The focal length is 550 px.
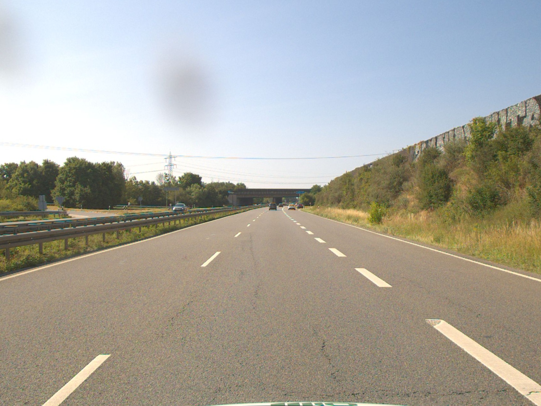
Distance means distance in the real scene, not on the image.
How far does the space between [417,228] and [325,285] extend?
18.1m

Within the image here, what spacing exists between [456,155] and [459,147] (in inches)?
23.0

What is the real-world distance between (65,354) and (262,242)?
1649 centimetres

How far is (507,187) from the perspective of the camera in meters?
26.4

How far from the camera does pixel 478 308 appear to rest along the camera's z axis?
26.1 ft

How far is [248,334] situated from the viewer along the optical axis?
646 centimetres

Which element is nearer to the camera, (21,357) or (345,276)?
(21,357)

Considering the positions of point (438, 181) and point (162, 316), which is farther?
point (438, 181)

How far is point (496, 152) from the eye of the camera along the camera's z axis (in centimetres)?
2974

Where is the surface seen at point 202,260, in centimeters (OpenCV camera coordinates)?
(-186, 150, 1495)

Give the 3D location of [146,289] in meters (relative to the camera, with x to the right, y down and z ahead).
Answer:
(-2.26, 1.49, 9.99)

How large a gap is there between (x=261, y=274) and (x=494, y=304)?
513 cm

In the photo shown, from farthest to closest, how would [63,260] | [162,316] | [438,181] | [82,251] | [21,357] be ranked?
[438,181]
[82,251]
[63,260]
[162,316]
[21,357]

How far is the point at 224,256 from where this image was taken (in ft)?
52.9

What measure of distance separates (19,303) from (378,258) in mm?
10145

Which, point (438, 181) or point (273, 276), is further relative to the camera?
point (438, 181)

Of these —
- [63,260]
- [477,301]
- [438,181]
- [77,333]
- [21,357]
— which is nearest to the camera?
[21,357]

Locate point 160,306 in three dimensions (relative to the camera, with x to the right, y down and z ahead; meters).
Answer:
(-1.65, 1.48, 8.29)

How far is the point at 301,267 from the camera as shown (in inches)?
532

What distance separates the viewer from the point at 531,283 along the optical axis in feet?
35.4

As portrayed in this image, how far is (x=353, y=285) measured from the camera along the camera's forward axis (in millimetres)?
10468

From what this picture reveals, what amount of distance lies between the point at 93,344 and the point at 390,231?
2440cm

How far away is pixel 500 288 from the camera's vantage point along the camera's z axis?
10131 mm
